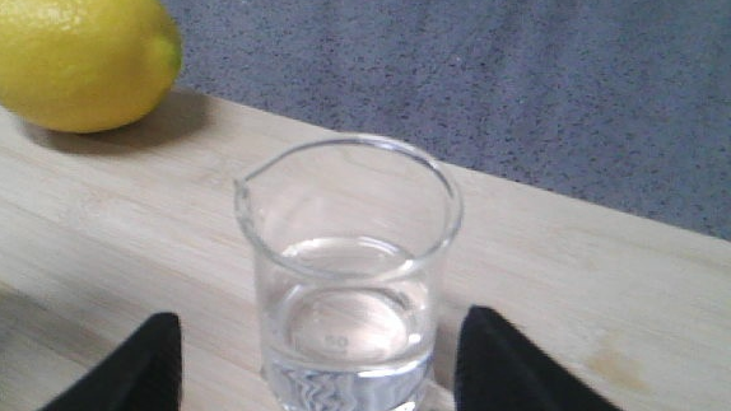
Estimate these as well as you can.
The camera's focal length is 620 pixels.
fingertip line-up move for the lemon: left by 9 centimeters, up by 4 centimeters
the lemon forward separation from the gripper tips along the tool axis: 13 centimeters
